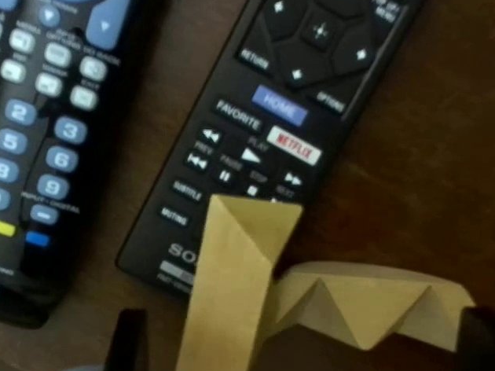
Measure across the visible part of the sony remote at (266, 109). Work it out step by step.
Physical size ≈ 4.4 cm
Edges: (207, 75), (338, 150)
Size in the image = sqrt((338 - 207)^2 + (150 - 75)^2) = 151 px
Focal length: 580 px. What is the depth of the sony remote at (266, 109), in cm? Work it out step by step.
Distance from the camera = focal length * physical size / size in the image = 580 * 4.4 / 151 = 16.9 cm
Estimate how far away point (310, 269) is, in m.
0.18
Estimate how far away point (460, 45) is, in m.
0.18
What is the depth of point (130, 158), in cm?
18.9
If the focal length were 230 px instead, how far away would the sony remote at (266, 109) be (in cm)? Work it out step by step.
Distance from the camera = focal length * physical size / size in the image = 230 * 4.4 / 151 = 6.7 cm
